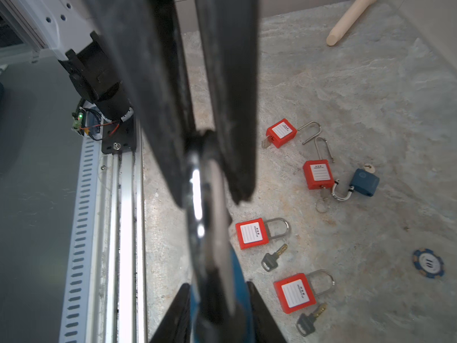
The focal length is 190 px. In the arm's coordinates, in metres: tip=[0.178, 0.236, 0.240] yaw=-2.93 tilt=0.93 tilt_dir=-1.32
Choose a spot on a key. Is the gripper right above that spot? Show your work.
Key: at (269, 263)
Going straight down, the gripper lands at: (218, 289)
Offset right in the image ≈ 0.082 m
Offset up in the image ≈ 0.034 m
Image right, in the arm's axes = (cos(yaw), sin(yaw)) = (cos(-2.93), sin(-2.93)) = (-0.978, -0.210)
Image up, in the arm's axes = (-sin(yaw), cos(yaw)) = (0.210, -0.978)
Move = offset right × image right + offset up × image up = 0.082 × (-0.978, -0.210) + 0.034 × (0.210, -0.978) = (-0.073, -0.050) m
Target = tip + move = (0.178, 0.236) + (-0.073, -0.050) = (0.105, 0.186) m
Length of the move = √((-0.073)² + (-0.050)²) = 0.088 m
Lined up (within 0.02 m)? 0.088 ≥ 0.02, so no
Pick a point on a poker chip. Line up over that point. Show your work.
Poker chip: at (427, 262)
Going straight down, the gripper lands at: (218, 289)
Offset right in the image ≈ 0.319 m
Offset up in the image ≈ 0.033 m
Image right, in the arm's axes = (cos(yaw), sin(yaw)) = (cos(-2.93), sin(-2.93)) = (-0.978, -0.210)
Image up, in the arm's axes = (-sin(yaw), cos(yaw)) = (0.210, -0.978)
Move = offset right × image right + offset up × image up = 0.319 × (-0.978, -0.210) + 0.033 × (0.210, -0.978) = (-0.305, -0.099) m
Target = tip + move = (0.178, 0.236) + (-0.305, -0.099) = (-0.127, 0.137) m
Length of the move = √((-0.305)² + (-0.099)²) = 0.321 m
Already lined up (within 0.02 m)? 0.321 ≥ 0.02, so no
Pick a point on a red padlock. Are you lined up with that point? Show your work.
Red padlock: at (296, 294)
Going straight down, the gripper lands at: (218, 289)
Offset right in the image ≈ 0.111 m
Offset up in the image ≈ -0.006 m
Image right, in the arm's axes = (cos(yaw), sin(yaw)) = (cos(-2.93), sin(-2.93)) = (-0.978, -0.210)
Image up, in the arm's axes = (-sin(yaw), cos(yaw)) = (0.210, -0.978)
Move = offset right × image right + offset up × image up = 0.111 × (-0.978, -0.210) + (-0.006) × (0.210, -0.978) = (-0.110, -0.017) m
Target = tip + move = (0.178, 0.236) + (-0.110, -0.017) = (0.068, 0.219) m
Length of the move = √((-0.110)² + (-0.017)²) = 0.111 m
Lined up (within 0.02 m)? 0.111 ≥ 0.02, so no
